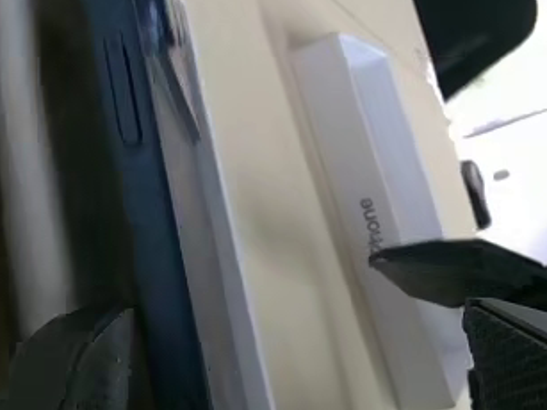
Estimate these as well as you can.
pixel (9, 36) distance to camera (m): 0.126
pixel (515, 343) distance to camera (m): 0.087
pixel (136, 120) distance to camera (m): 0.109
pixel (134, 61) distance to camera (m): 0.111
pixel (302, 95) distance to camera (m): 0.353
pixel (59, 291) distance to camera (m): 0.114
